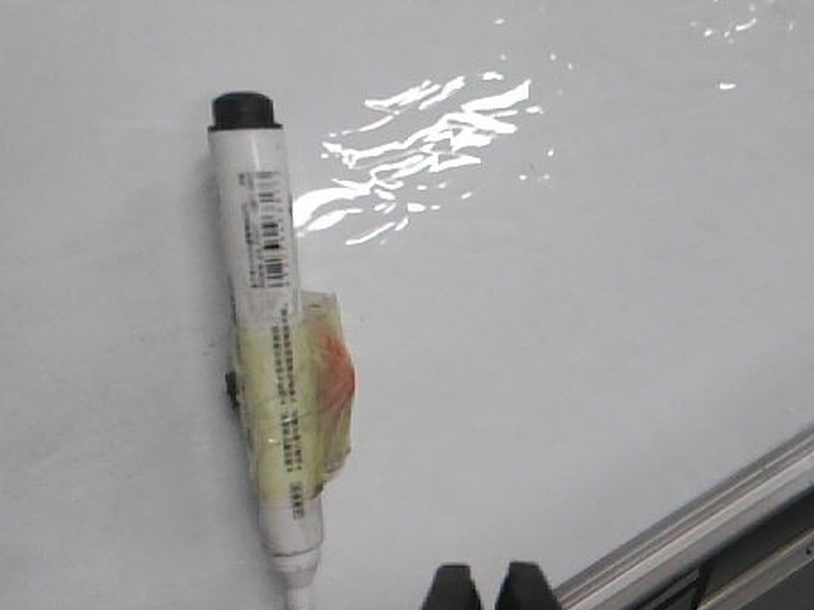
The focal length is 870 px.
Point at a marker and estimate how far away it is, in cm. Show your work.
Location: (247, 140)
Opposite edges: (236, 366), (306, 359)
Apparent size = √((306 − 236)² + (366 − 359)²) = 70 px
True size ≈ 1.6 cm
Distance = focal length × true size ÷ apparent size = 870 × 1.6 ÷ 70 = 19.9 cm
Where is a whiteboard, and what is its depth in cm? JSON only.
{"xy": [605, 229], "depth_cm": 24.3}
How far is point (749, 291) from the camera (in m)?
0.264
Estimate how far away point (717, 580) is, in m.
0.617
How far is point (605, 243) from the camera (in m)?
0.244
